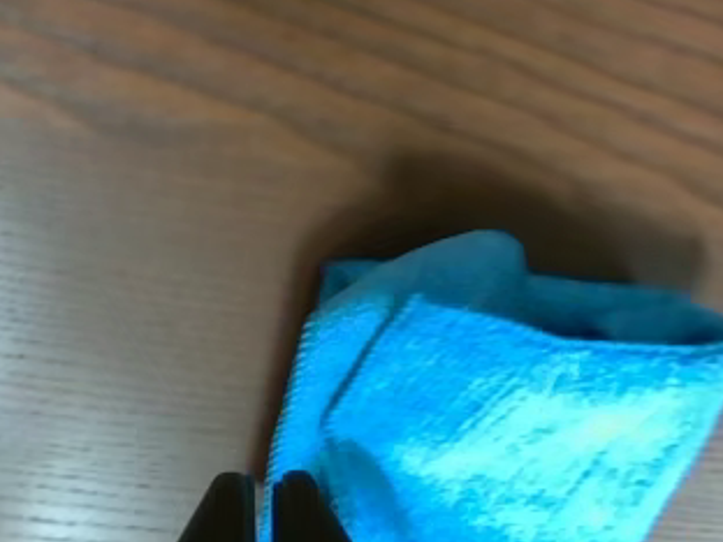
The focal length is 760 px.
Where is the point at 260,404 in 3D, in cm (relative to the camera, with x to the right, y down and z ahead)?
(-3.6, 4.7, 26.5)

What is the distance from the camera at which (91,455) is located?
0.819 feet

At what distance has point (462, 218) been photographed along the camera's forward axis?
10.54 inches

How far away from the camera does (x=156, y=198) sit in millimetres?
229

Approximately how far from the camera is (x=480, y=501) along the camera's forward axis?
27.7cm

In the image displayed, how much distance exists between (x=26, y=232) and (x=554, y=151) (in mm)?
179

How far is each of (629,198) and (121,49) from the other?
187 millimetres

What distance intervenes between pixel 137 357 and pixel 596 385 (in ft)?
0.473

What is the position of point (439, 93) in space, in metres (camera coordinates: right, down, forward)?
(0.025, -0.058, 0.250)

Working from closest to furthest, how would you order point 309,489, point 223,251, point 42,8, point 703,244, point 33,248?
point 309,489 < point 42,8 < point 33,248 < point 223,251 < point 703,244

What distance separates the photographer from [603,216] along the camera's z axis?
11.30 inches

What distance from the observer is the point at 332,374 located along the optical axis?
236 mm

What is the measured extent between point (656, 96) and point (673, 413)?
4.28 inches

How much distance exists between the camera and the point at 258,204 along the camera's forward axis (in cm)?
24.1

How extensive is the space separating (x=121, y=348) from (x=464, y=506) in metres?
0.132

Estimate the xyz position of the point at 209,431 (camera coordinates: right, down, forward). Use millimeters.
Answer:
(-54, 56, 262)

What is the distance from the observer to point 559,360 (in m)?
0.230

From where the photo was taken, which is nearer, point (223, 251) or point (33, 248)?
point (33, 248)

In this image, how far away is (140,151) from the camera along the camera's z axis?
223mm

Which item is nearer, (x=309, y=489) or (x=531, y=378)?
(x=309, y=489)

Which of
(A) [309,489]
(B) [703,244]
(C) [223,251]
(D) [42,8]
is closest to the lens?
(A) [309,489]

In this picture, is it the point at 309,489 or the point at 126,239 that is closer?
the point at 309,489

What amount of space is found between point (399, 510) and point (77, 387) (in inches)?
4.53
